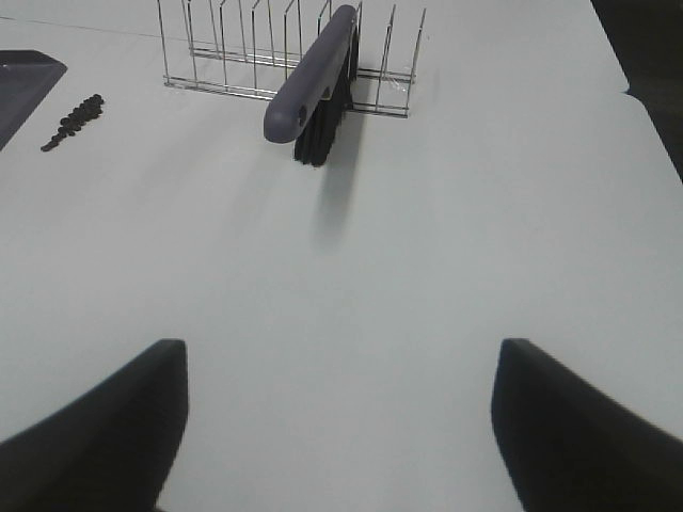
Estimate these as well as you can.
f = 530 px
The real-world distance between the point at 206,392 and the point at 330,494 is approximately 0.113 m.
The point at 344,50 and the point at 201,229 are 0.238 m apart.
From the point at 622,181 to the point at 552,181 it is 0.079 m.
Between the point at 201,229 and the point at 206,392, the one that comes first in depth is the point at 206,392.
